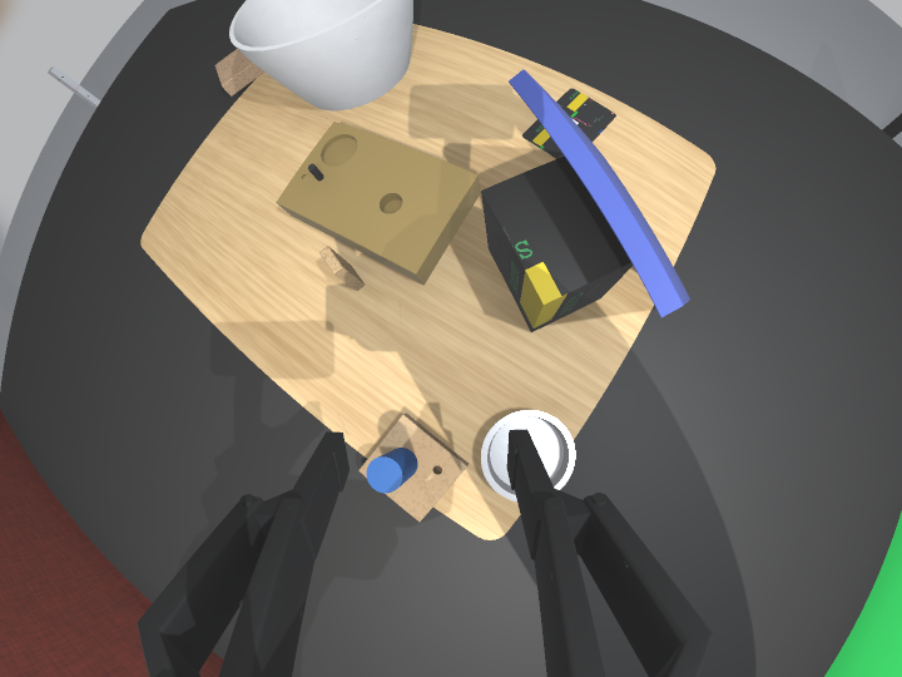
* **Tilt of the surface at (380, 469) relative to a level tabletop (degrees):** 0°
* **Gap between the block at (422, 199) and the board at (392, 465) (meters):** 0.102 metres
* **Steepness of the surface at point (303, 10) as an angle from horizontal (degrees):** 77°
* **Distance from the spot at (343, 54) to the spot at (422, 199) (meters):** 0.148 metres
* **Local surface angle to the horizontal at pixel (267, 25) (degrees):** 79°
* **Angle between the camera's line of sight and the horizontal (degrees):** 79°
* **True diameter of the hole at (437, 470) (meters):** 0.007 metres
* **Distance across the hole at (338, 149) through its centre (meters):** 0.035 metres
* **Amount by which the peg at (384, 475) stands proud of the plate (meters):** 0.046 metres
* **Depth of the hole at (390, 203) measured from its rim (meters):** 0.012 metres
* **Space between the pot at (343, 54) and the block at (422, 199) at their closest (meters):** 0.032 metres
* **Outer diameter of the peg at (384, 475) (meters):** 0.024 metres
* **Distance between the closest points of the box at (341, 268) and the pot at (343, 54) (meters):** 0.162 metres
